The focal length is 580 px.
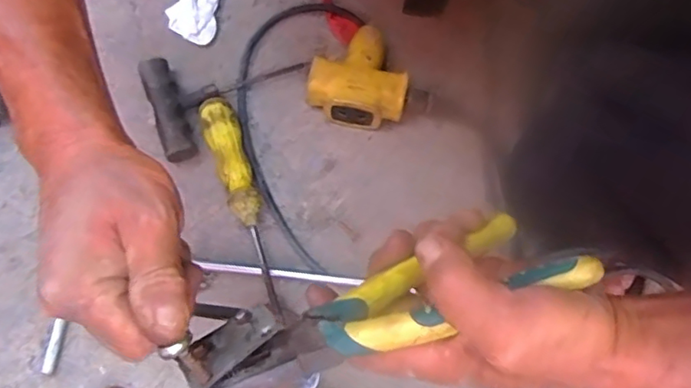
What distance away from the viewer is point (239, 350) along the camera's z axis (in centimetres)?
28.3

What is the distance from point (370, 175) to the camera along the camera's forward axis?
0.502 metres

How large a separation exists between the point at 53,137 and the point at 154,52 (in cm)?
27.1

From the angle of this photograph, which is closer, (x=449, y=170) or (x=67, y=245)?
(x=67, y=245)

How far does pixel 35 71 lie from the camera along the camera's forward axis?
288mm

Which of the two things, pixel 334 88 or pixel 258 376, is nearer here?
pixel 258 376

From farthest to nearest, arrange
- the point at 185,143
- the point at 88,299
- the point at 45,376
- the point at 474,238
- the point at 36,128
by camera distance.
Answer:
1. the point at 185,143
2. the point at 45,376
3. the point at 474,238
4. the point at 36,128
5. the point at 88,299

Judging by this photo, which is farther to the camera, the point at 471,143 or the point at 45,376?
the point at 471,143

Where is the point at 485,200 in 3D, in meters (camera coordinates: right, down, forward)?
(0.120, 0.006, 0.495)

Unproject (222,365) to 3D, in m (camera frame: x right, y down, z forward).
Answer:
(-0.058, 0.081, 0.279)

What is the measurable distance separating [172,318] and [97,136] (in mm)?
103

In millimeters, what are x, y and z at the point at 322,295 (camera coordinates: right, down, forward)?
(-12, 54, 313)

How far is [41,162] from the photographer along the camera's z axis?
0.298 metres

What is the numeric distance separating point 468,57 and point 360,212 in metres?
0.182

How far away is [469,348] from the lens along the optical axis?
0.860 ft

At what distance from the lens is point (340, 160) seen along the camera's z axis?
507 mm

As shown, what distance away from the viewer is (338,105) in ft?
1.609

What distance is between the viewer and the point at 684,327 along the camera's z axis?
264mm

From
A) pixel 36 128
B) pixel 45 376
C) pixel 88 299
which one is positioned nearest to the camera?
pixel 88 299

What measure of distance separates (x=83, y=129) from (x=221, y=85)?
0.754 feet

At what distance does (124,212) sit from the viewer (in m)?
0.270

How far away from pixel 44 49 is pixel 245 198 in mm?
194

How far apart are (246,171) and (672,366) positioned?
0.326 m
